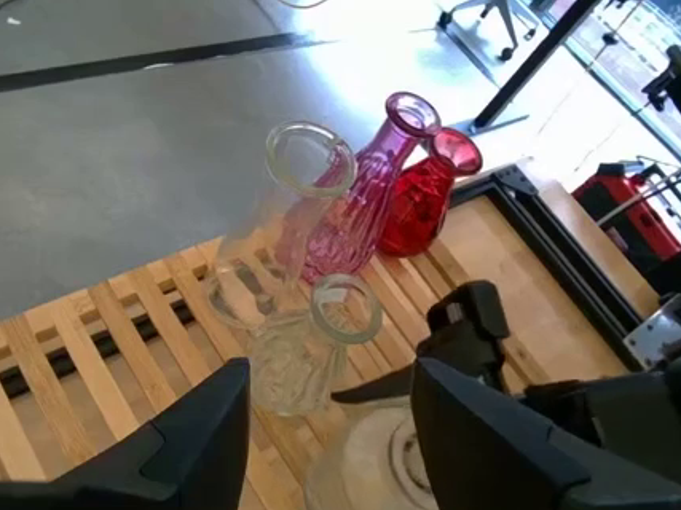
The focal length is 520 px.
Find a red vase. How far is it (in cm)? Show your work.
Location: (421, 190)
Endpoints: (386, 254), (464, 135)
Apparent span = sqrt((464 - 386)**2 + (254 - 135)**2) = 142 px
Real span ~ 11.0 cm
Distance = focal length * real span / apparent span = 520 * 11.0 / 142 = 40.3 cm
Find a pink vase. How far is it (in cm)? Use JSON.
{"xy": [346, 235], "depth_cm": 36.2}
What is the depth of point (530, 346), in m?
0.674
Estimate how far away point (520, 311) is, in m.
0.693
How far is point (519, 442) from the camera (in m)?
0.069
